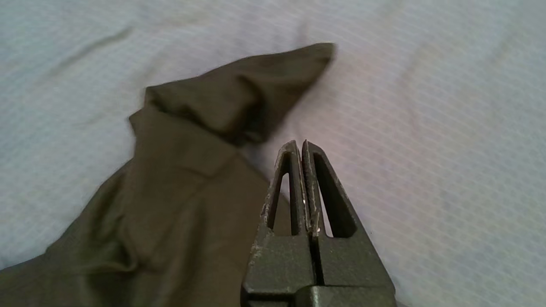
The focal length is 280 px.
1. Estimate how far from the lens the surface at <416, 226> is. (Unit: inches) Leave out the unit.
7.8
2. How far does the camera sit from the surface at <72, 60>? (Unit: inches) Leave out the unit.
8.3
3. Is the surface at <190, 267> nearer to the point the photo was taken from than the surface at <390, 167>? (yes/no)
yes
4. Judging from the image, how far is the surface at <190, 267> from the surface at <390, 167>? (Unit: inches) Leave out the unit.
6.0
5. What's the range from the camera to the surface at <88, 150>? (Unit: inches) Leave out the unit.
7.8
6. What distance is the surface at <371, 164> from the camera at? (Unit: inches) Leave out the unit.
8.1
